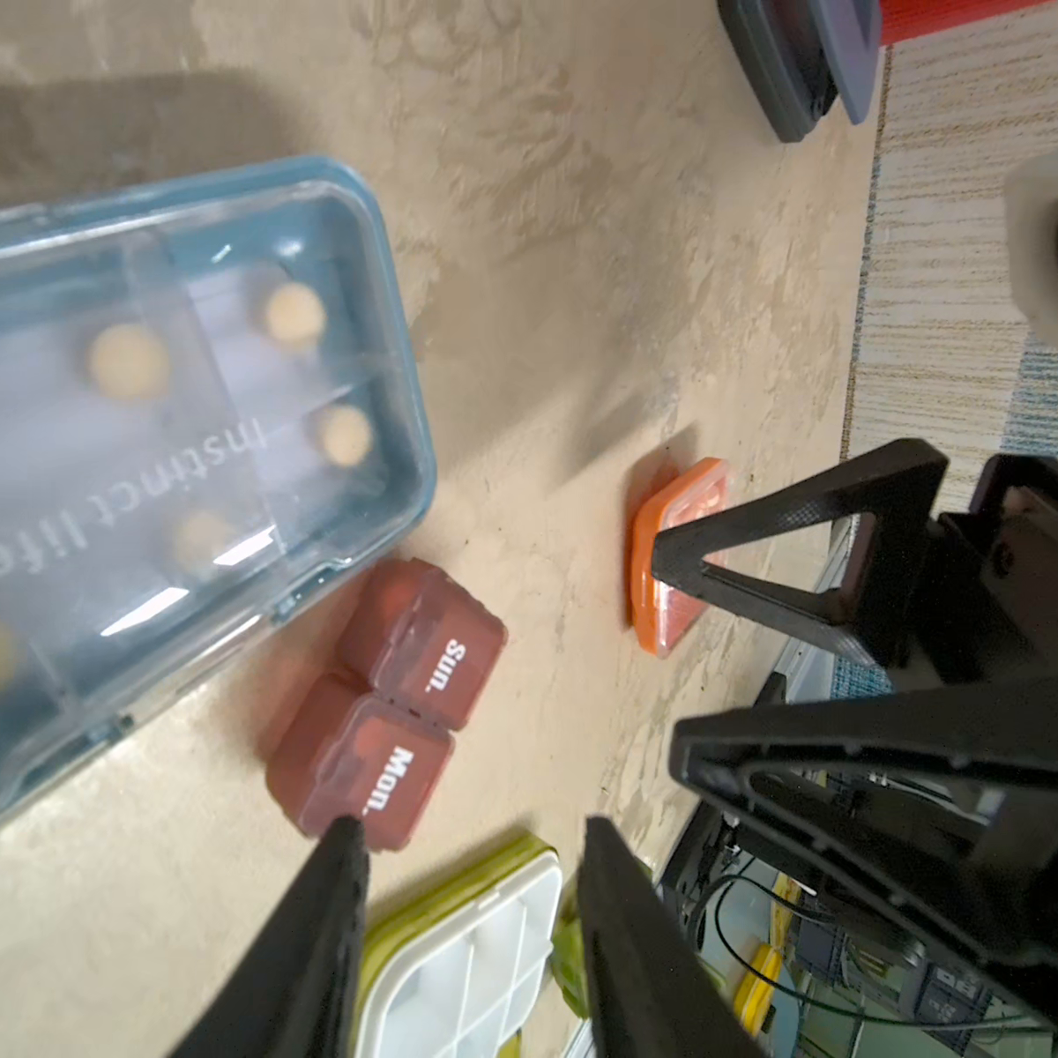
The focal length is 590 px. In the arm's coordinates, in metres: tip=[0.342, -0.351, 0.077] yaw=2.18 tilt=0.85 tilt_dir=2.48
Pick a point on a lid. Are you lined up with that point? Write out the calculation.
Lid: pixel (40, 443)
Where the gripper would land if it went straight down: (346, 749)
Offset right in the picture ≈ -0.039 m
Offset up in the picture ≈ 0.060 m
Picture right, in the arm's axes = (cos(yaw), sin(yaw)) = (cos(2.18), sin(2.18)) = (-0.572, 0.820)
Picture up, in the arm's axes = (-sin(yaw), cos(yaw)) = (-0.820, -0.572)
Move = offset right * picture right + offset up * picture up = -0.039 * (-0.572, 0.820) + 0.060 * (-0.820, -0.572) = (-0.027, -0.066) m
New position = tip + move = (0.342, -0.351) + (-0.027, -0.066) = (0.315, -0.417) m
Length of the move = sqrt((-0.027)^2 + (-0.066)^2) = 0.071 m
Lined up (within 0.02 m)? 0.071 >= 0.02, so no
